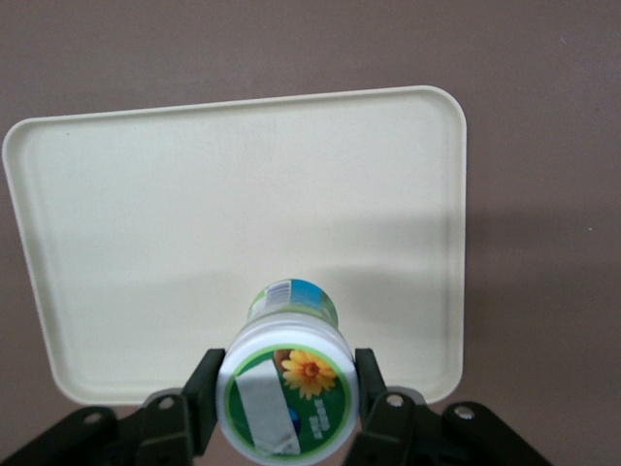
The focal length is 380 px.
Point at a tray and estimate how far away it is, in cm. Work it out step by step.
Location: (158, 214)
Opposite edges: (24, 247), (464, 243)
Span in pixels = √((464 - 24)² + (247 - 243)²) = 440 px
Real span ≈ 38.8 cm
Depth = focal length × real span / span in pixels = 380 × 38.8 / 440 = 33.5 cm
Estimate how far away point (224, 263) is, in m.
0.329
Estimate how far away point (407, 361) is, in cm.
33.3
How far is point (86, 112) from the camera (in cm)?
31.3
